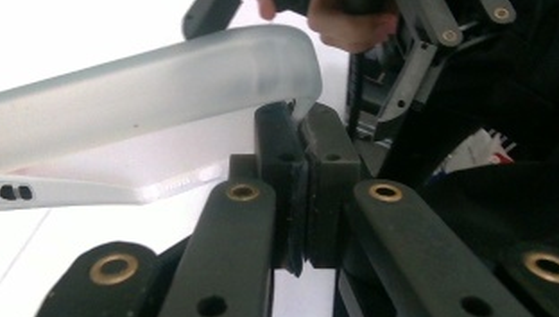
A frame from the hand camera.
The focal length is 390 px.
Using depth, how far is point (257, 253) from point (20, 151)? Report lengths in cm. Number only.
Answer: 6.6
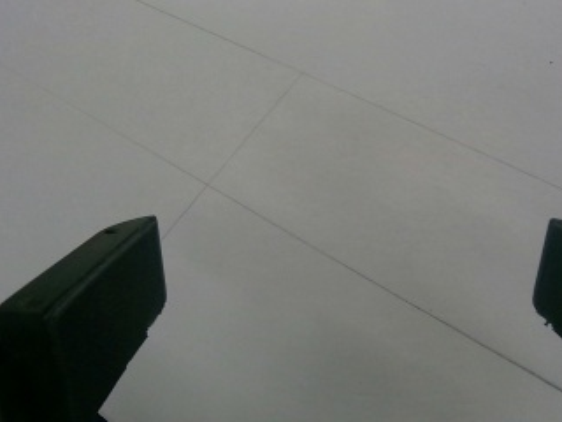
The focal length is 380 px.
Using depth, how far is point (432, 224) from point (504, 164)? Report lengths in cm. Number only.
Answer: 5.4
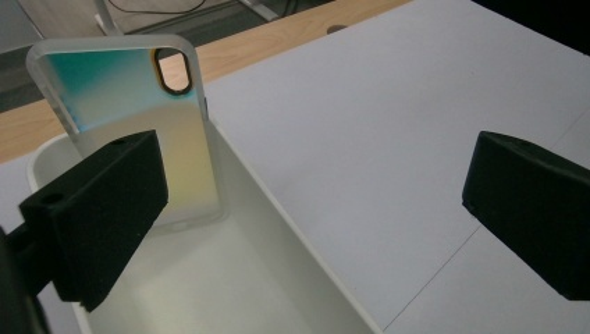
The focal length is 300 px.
Using depth, how far is point (118, 234) from point (304, 60)? Report lengths in cm. Number only.
Answer: 36.1
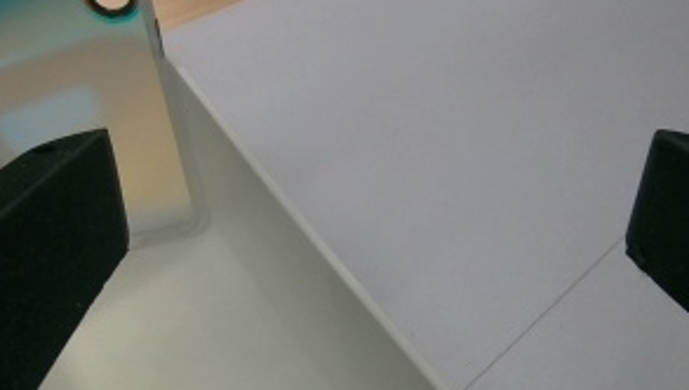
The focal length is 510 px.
Using depth, how far is point (494, 233) from point (669, 355)? Report lengths in cm. Number only.
Answer: 9.6
